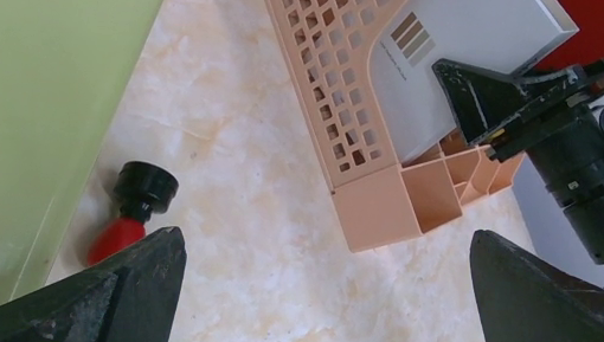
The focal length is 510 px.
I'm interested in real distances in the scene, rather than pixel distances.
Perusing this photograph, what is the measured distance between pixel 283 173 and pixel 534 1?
10.14 inches

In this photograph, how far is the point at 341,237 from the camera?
1.691 ft

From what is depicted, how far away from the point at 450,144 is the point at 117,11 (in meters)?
0.462

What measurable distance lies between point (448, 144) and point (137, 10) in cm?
45.2

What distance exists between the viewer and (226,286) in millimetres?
412

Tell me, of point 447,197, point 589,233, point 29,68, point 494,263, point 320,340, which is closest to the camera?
point 494,263

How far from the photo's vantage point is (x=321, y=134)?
1.712 feet

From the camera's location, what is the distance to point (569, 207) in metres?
0.382

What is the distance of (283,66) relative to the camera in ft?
1.752

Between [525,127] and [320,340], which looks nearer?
[525,127]

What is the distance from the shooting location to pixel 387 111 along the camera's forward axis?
475 mm

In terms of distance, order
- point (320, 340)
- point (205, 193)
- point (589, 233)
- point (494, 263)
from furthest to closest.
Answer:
point (320, 340)
point (205, 193)
point (589, 233)
point (494, 263)

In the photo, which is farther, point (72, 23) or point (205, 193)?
point (205, 193)

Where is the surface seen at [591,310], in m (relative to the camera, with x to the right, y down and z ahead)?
(0.049, 0.024, 0.084)

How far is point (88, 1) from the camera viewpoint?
197 millimetres

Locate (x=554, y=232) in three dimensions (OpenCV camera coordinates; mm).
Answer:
(419, 102, 827)

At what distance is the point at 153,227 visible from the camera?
0.385 meters

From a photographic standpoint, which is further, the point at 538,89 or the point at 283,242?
the point at 283,242

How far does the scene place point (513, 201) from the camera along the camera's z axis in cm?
79.5

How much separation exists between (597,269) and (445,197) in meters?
0.449

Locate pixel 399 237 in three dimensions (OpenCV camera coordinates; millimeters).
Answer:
(91, 62, 473)

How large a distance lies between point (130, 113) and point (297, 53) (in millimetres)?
193

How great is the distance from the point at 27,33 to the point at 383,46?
0.337 metres
